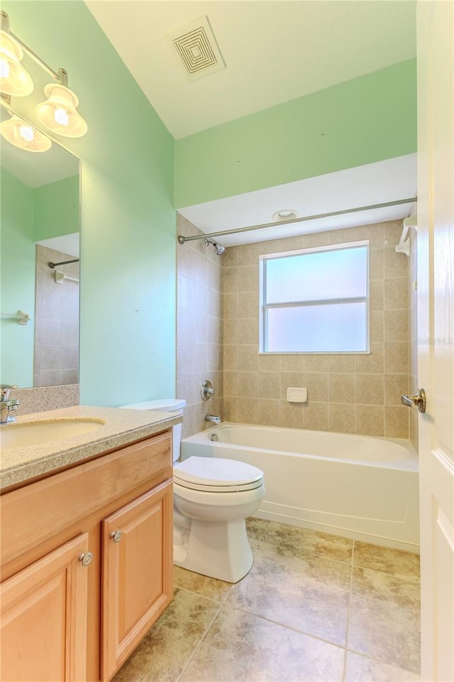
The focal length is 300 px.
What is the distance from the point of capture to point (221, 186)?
81.5 inches

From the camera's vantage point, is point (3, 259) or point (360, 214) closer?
point (3, 259)

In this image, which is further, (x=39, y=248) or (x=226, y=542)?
(x=226, y=542)

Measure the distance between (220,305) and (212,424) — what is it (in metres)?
1.14

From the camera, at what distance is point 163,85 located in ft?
6.12

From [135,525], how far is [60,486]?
35 cm

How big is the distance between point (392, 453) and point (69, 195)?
2604mm

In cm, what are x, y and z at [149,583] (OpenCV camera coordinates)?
(-26, 82, 101)

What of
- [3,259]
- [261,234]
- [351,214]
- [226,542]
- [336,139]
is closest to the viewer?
[3,259]

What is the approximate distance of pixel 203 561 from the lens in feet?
4.99

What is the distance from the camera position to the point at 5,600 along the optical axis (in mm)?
595

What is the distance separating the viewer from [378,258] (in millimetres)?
2469

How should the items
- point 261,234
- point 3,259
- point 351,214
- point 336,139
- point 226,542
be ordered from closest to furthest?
point 3,259, point 226,542, point 336,139, point 351,214, point 261,234

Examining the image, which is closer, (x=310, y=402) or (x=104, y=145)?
(x=104, y=145)

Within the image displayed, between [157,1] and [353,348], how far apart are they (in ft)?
8.25

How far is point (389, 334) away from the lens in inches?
95.4

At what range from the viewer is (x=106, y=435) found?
85 cm

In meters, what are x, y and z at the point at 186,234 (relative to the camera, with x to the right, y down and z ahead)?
(-0.32, -0.84, 2.37)

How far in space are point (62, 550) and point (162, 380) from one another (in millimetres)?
1349

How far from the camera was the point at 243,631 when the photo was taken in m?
1.18

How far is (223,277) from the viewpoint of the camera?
119 inches

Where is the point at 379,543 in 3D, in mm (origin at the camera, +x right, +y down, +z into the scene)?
(888, 1172, 1742)

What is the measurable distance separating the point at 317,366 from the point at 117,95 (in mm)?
2363
